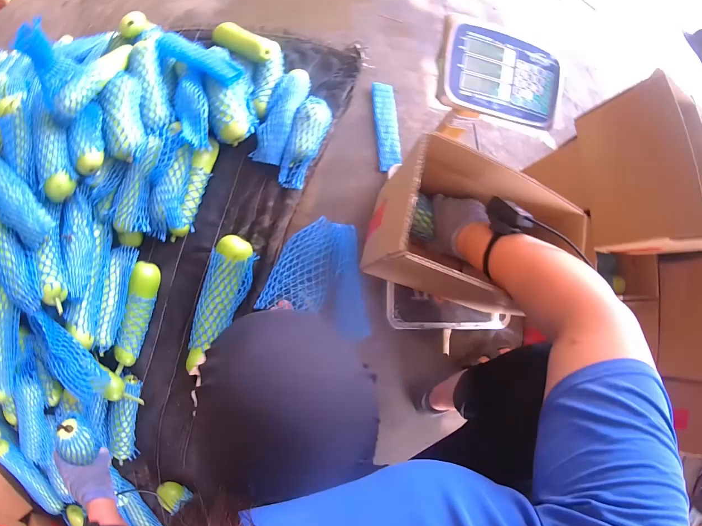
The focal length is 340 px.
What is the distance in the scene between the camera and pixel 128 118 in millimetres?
494

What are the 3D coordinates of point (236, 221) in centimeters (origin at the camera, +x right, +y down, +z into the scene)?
(-24.0, -9.1, 69.2)

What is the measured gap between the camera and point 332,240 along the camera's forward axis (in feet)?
2.331

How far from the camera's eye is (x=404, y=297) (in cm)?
67.9

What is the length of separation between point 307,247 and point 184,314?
300 mm

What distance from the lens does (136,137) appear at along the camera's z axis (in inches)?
19.50

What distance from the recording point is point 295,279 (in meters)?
0.683

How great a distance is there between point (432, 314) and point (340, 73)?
620 millimetres

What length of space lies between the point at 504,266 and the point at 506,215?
0.076 meters

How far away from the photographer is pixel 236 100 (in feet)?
2.016

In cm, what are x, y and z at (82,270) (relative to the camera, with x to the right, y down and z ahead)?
(-47.7, 0.5, 47.1)

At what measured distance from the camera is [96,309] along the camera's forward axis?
1.749ft

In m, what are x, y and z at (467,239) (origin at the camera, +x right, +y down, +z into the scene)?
(0.175, -0.036, 0.493)

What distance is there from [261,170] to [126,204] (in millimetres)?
294

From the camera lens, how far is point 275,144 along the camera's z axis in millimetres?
674

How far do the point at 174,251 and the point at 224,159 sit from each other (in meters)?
0.232

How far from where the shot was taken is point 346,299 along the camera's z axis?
0.723 m

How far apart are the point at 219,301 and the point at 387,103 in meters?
0.604
